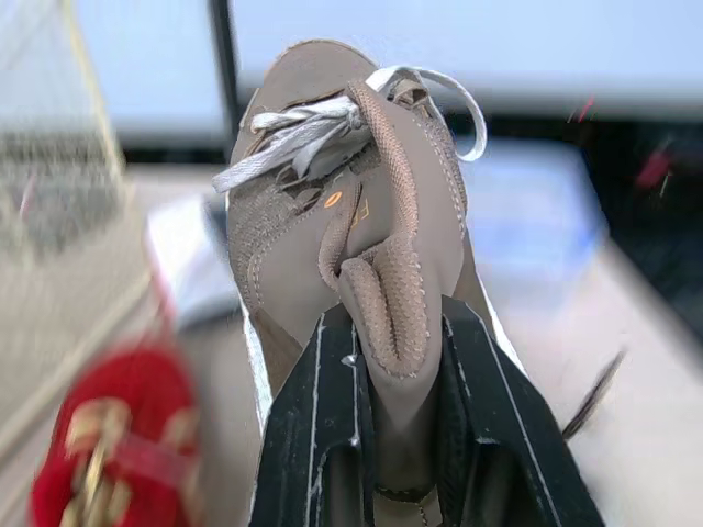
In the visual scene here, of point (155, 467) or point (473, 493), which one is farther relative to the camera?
point (155, 467)

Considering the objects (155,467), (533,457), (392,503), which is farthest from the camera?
(155,467)

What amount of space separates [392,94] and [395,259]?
0.077m

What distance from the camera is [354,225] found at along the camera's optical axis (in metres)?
0.110

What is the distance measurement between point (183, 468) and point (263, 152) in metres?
0.148

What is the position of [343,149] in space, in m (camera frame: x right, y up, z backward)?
(-0.002, 0.036, -0.132)

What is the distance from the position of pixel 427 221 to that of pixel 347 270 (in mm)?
27

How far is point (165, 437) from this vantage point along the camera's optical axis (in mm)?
210

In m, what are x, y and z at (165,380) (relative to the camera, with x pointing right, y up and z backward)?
(-0.106, -0.065, -0.245)

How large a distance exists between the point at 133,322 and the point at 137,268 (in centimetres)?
7.7

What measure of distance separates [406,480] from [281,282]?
0.196 feet

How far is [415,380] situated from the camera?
0.065m

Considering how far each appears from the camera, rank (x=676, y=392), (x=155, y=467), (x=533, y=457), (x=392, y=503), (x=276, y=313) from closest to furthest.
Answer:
(x=533, y=457) → (x=392, y=503) → (x=276, y=313) → (x=155, y=467) → (x=676, y=392)

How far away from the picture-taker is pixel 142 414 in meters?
0.219

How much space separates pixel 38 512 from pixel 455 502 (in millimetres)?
183

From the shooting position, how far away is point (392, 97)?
0.431 ft

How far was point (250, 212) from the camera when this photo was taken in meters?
0.136

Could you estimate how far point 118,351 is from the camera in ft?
0.841

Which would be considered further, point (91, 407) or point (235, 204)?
point (91, 407)

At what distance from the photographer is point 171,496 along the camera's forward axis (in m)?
0.176

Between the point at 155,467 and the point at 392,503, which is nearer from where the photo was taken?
the point at 392,503

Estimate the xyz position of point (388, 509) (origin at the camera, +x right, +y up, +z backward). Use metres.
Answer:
(0.007, -0.045, -0.079)

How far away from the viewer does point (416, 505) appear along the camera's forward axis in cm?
7.8
